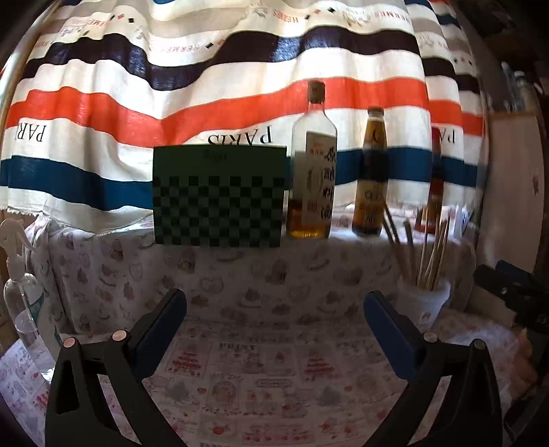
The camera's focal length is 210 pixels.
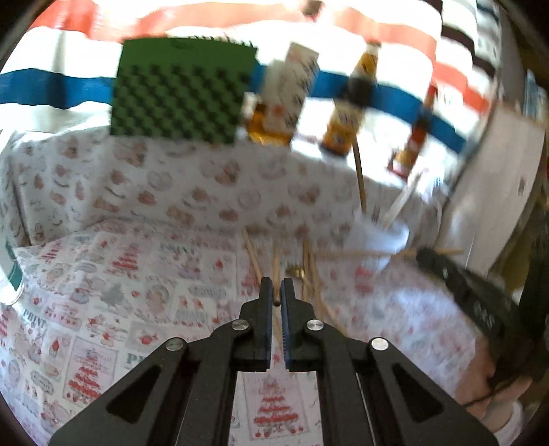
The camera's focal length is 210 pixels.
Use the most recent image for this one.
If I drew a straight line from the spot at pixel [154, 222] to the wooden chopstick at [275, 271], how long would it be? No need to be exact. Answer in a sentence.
They're about 0.21 m apart.
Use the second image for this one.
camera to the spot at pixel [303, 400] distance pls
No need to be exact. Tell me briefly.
0.15 m.
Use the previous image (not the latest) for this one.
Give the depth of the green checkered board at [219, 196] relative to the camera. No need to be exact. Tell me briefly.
Depth: 0.25 m.
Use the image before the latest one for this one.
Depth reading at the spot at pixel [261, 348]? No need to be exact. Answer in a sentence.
I'd say 0.27 m.
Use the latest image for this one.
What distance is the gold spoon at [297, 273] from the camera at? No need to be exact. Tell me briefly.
About 0.30 m from the camera.
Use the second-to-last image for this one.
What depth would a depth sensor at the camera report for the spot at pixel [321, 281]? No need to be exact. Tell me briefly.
Close to 0.32 m.
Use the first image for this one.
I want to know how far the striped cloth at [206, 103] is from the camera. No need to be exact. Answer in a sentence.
It's roughly 0.29 m from the lens.
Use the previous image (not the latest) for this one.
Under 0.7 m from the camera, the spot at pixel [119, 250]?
yes
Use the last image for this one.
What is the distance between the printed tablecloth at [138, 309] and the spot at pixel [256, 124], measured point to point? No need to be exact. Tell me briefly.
Around 0.28 m, point to point.
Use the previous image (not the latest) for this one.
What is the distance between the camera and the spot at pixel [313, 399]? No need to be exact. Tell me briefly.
Maybe 0.18 m.
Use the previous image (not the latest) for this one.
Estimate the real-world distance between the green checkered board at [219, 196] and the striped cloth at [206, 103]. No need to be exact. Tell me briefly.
approx 0.17 m
